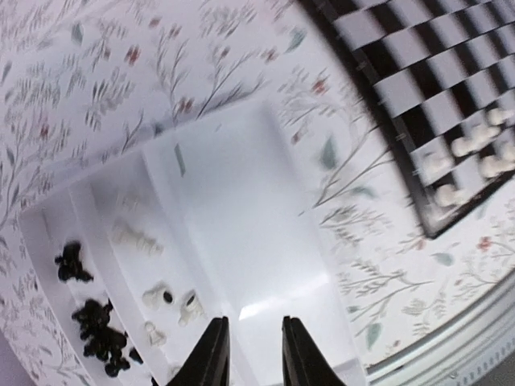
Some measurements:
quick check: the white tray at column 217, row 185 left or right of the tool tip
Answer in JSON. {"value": "left"}
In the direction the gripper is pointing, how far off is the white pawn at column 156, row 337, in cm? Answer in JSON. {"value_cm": 8.1}
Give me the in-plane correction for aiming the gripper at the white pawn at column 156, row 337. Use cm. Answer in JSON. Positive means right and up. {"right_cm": -9.6, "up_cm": -13.9}
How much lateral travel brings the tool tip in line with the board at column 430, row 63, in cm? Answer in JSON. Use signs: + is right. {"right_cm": 15.3}
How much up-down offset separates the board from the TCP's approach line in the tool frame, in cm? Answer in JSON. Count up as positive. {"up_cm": 10.5}
